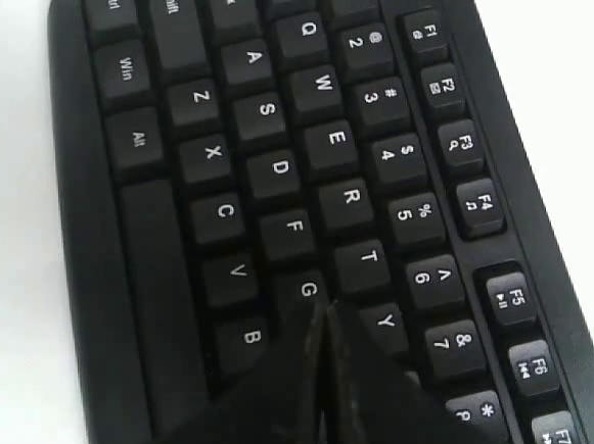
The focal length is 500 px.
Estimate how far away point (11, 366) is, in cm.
15.7
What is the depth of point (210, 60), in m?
0.160
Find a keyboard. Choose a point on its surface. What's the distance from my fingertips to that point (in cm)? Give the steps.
Where the fingertips would meet: at (324, 365), depth: about 12.0 cm
Keyboard: at (268, 155), depth: about 15.2 cm
Ahead = object depth - fingertip depth = 15.2 - 12.0 = 3.2 cm
Right of the fingertips: about -1.7 cm
Down from the fingertips: about -5.5 cm
Distance = sqrt(ahead^2 + right^2 + down^2) = sqrt(3.2^2 + (-1.7)^2 + (-5.5)^2) = 6.6 cm
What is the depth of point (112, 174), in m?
0.155
